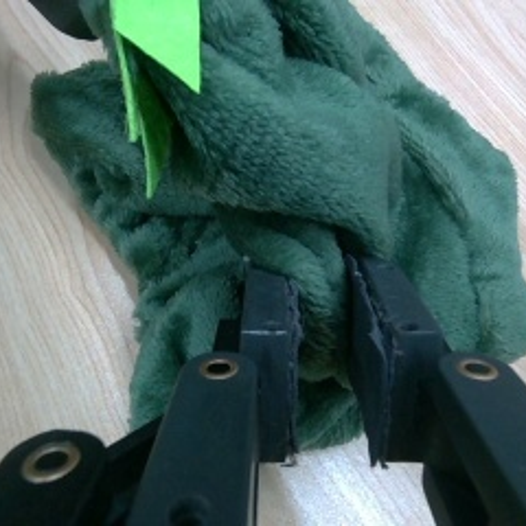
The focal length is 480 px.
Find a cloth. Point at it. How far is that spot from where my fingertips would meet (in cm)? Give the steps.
Where the fingertips would meet: at (317, 299), depth ≈ 11.2 cm
Cloth: at (329, 163), depth ≈ 8.9 cm
Forward = object depth − fingertip depth = 8.9 − 11.2 = -2.3 cm
Right of the fingertips ≈ 0.1 cm
Down from the fingertips ≈ -2.7 cm
Straight-line distance = √(forward² + right² + down²) = √((-2.3)² + 0.1² + (-2.7)²) = 3.5 cm
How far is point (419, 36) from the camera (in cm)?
23.9
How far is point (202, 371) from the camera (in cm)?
6.9
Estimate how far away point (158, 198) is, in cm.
14.5
